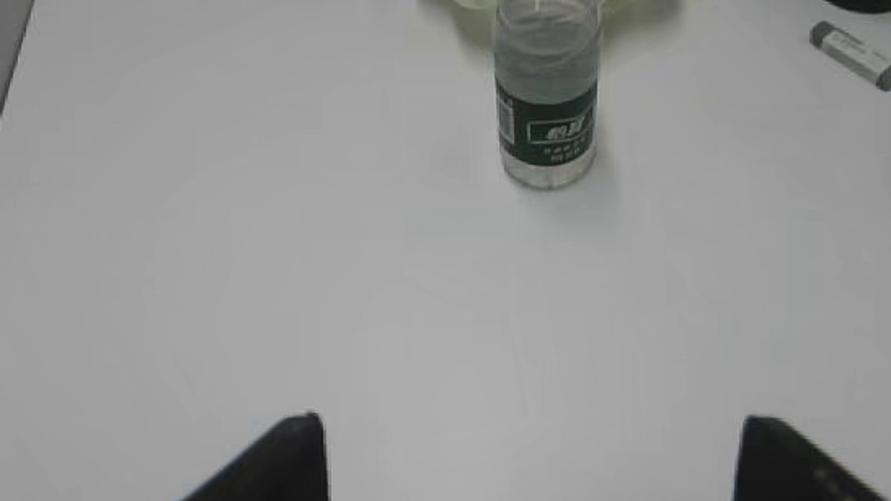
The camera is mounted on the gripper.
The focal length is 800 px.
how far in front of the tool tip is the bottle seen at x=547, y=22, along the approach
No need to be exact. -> Roughly 31 cm.
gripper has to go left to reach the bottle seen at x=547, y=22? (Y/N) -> N.
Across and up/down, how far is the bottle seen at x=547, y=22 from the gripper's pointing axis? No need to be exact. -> Right: 1 cm, up: 4 cm.
